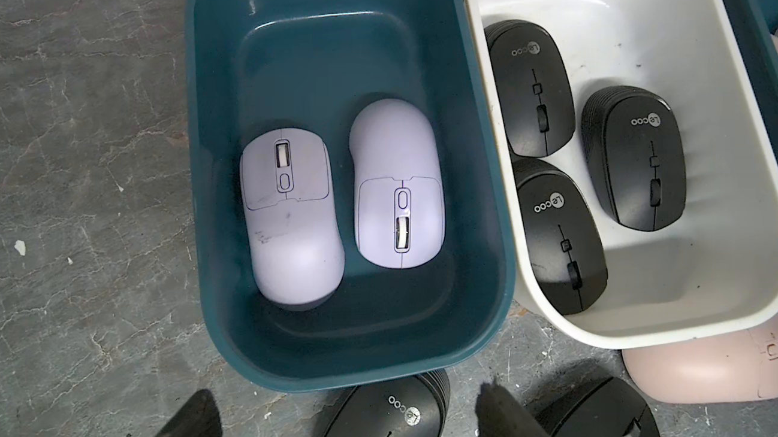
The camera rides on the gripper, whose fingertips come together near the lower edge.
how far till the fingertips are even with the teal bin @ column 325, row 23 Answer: 26.1 cm.
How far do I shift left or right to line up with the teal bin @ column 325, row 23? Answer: 1.9 cm to the left.
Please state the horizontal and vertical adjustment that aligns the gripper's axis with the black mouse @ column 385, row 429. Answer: 2.0 cm to the right, 12.8 cm down.
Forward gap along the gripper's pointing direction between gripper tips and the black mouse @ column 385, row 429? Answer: 8.4 cm.
